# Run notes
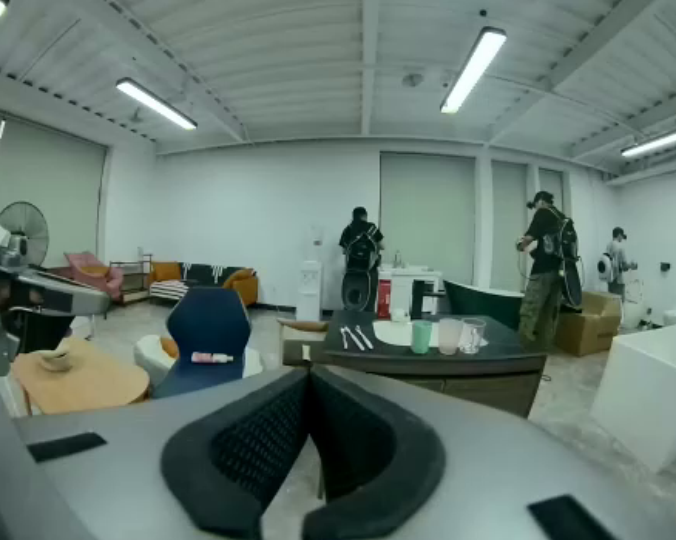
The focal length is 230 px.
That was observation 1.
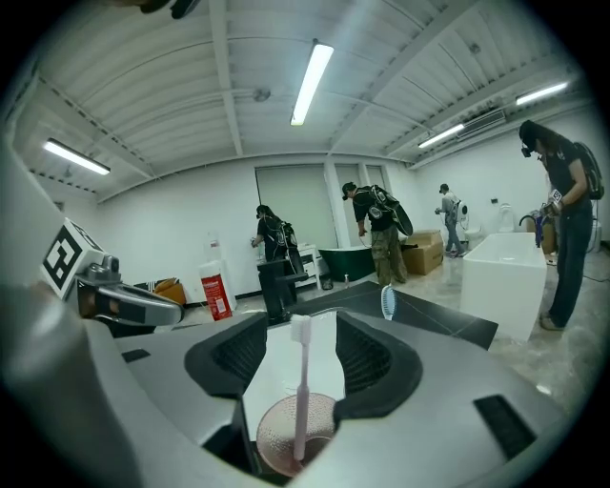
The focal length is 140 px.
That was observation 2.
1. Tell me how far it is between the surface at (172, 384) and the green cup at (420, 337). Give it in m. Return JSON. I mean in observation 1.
{"result_m": 1.07}
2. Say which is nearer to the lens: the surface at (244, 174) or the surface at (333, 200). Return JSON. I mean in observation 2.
{"result": "surface at (244, 174)"}
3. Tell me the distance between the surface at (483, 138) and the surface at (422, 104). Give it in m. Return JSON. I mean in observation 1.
{"result_m": 1.21}
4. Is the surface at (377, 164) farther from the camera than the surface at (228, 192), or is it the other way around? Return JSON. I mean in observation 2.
{"result": "surface at (377, 164)"}
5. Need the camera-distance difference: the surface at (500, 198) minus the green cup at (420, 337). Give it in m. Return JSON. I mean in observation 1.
{"result_m": 2.62}
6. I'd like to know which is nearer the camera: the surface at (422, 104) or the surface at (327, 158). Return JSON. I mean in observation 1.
{"result": "surface at (422, 104)"}
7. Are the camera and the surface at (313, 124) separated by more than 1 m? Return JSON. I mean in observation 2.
{"result": true}
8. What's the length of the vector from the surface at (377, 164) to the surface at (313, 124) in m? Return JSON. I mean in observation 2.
{"result_m": 2.30}
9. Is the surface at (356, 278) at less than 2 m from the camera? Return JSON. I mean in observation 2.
{"result": false}
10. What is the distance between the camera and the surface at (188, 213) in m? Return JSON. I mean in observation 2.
{"result_m": 2.30}
